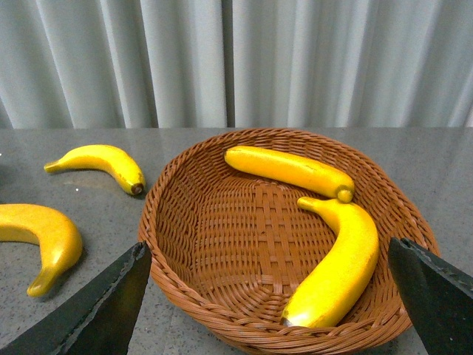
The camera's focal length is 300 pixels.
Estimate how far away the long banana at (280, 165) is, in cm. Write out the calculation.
Real size ≈ 17.3 cm
Edge pixels: (228, 150), (354, 188)
Size in the image = sqrt((354 - 228)^2 + (188 - 150)^2) = 132 px
Distance from the camera = focal length * real size / size in the image = 300 * 17.3 / 132 = 39.3 cm
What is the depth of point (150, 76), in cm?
62.3
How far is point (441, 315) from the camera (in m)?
0.078
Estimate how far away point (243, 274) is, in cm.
27.6
